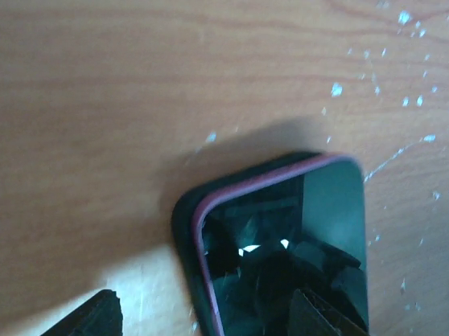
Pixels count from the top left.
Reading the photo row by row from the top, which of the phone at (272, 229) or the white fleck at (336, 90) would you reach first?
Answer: the white fleck
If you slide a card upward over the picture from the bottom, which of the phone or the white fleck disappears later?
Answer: the white fleck
